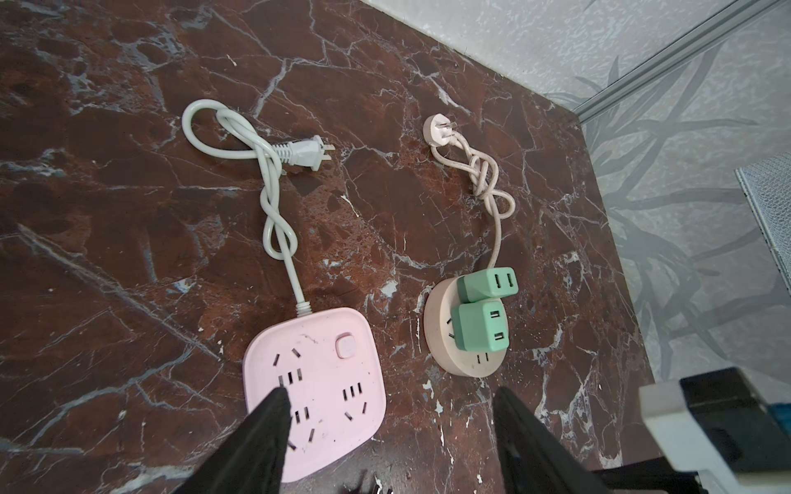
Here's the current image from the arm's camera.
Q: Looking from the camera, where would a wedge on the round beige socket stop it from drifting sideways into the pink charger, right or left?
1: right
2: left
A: 2
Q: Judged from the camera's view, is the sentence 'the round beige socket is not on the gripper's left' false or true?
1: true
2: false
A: 1
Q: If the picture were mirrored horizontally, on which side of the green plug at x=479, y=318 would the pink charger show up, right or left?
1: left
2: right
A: 2
